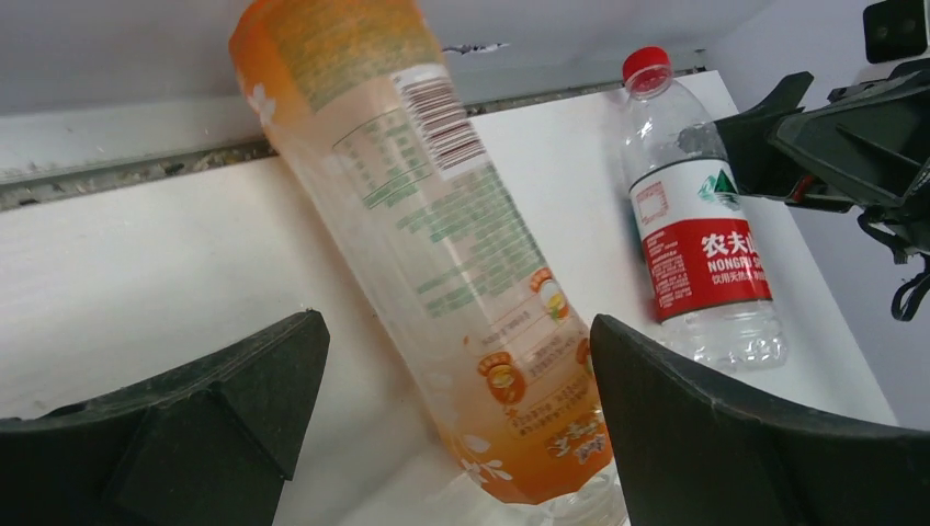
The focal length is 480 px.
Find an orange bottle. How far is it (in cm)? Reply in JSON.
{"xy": [439, 242], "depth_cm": 13.3}
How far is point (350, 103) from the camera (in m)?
0.13
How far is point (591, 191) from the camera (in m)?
0.30
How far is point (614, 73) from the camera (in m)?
0.39
